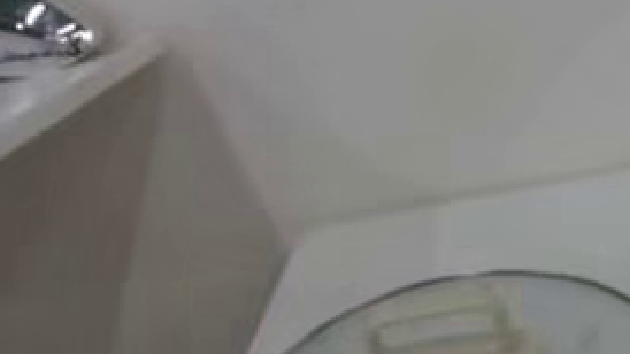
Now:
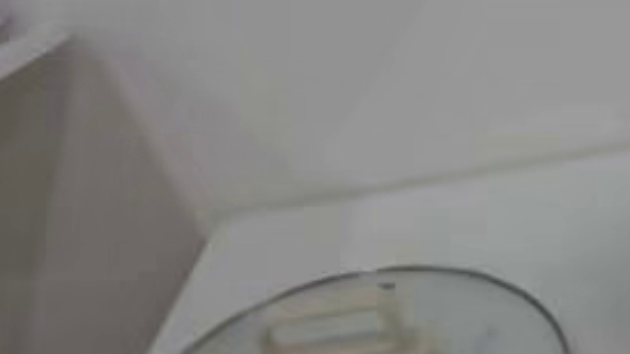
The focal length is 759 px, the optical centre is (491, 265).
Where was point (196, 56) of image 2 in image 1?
[284, 65]
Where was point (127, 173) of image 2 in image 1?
[215, 183]
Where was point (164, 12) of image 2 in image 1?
[254, 23]
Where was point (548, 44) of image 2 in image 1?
out of view
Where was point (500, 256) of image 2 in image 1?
[593, 259]
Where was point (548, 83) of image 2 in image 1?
out of view
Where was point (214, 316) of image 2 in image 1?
[309, 321]
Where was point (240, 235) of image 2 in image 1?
[325, 242]
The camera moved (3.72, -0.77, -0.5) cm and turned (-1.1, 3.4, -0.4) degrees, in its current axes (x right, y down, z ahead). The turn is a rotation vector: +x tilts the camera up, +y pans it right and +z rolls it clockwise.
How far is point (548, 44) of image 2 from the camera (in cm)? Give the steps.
Same point in image 1: out of view, so can't triangulate
Depth ~ 67.2 cm
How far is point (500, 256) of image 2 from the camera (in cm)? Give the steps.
Same point in image 1: (593, 259)
Lens distortion: small
Corrected for the turn = (593, 259) rotated by (1.1, -3.4, 0.4) degrees = (548, 245)
Shift in x = 548 - 500 = 48 px
Pixels from centre = 548 - 491 = 57 px
Depth = (focal length * move right - pixels from centre * move ahead) / shift = (759 * 3.72 - 57 * (-0.5)) / 48 = (2823.48 - (-28.5)) / 48 = 2851.98 / 48 = 59.4 cm
